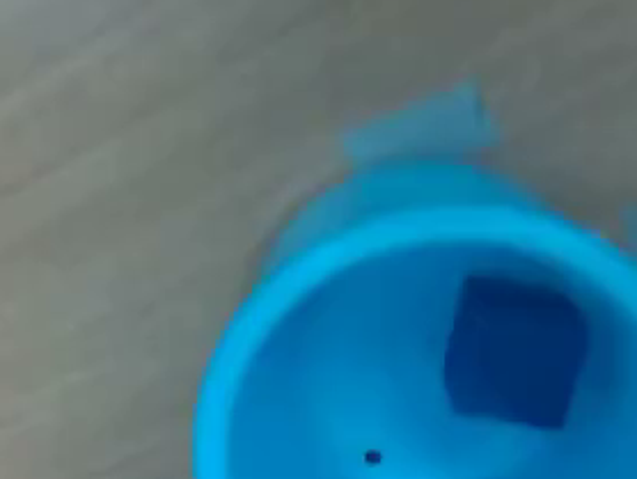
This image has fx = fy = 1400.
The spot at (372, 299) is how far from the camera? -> Around 13.1 inches.
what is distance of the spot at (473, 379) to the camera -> Around 12.3 inches.
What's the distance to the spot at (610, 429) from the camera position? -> Around 12.1 inches.
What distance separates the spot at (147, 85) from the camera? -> Around 12.7 inches.
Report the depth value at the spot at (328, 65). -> Around 12.6 inches.
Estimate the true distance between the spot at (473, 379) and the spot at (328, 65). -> Around 3.1 inches.
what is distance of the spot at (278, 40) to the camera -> Around 12.6 inches.
